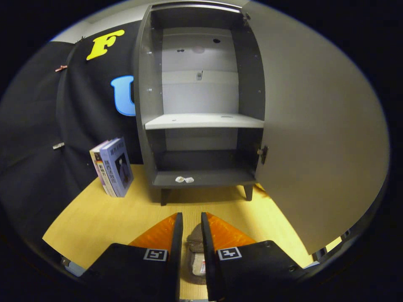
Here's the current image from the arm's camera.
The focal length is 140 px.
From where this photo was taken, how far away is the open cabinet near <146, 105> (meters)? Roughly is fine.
0.33m
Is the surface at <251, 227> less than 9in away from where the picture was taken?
no
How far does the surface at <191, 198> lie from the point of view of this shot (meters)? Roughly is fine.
0.48m
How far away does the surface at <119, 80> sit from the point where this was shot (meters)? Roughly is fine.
0.53m
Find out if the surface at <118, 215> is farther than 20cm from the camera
yes
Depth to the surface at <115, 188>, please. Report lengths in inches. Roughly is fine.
17in
